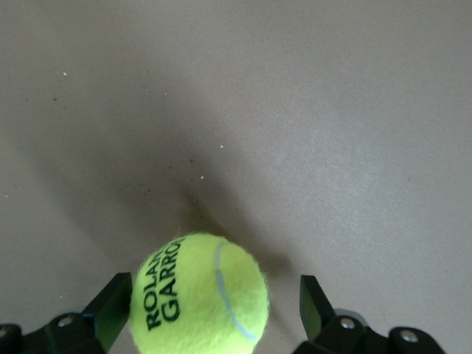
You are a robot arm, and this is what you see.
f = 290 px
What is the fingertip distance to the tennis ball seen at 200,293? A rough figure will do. ~6 centimeters.
